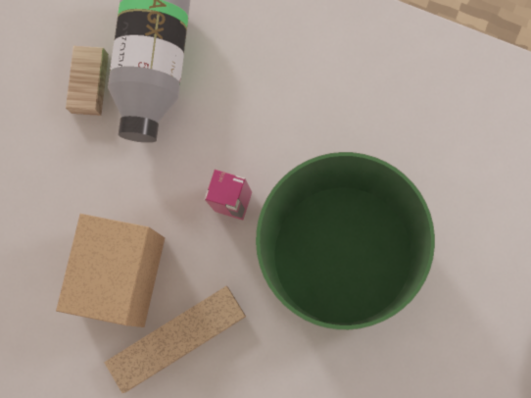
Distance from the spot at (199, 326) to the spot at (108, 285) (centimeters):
8.1
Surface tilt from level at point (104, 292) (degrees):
0
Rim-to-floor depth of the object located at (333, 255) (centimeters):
9.1
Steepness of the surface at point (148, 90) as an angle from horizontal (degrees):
39
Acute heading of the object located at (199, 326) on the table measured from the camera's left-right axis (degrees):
32
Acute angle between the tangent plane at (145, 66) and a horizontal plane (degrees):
14
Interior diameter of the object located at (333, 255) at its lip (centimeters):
11.8
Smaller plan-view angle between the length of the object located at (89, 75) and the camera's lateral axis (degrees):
85
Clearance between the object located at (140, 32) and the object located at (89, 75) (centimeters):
1.4
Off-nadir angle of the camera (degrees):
12
